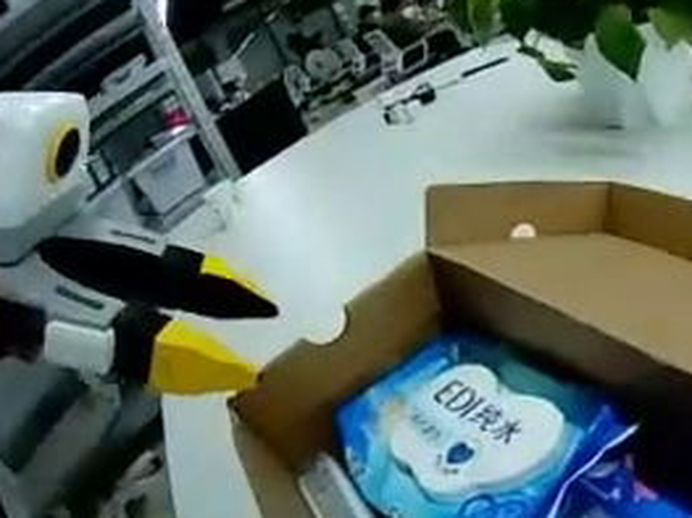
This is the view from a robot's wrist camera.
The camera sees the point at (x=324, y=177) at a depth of one hundred seven centimetres.
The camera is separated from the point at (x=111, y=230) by twenty-eight centimetres.
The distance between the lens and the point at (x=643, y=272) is twenty-eight centimetres.
